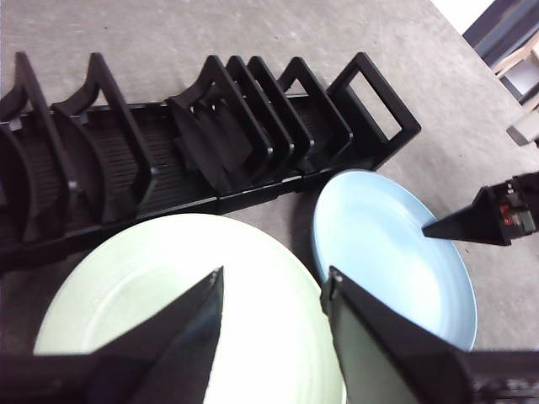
From the tips of the fingers, how far forward along the approach axis is the blue plate at (369,220), in m?
roughly 0.270 m

Which way, and how far, should the hand shift sideways to be centered on the blue plate at (369,220), in m?
0.102 m to the right

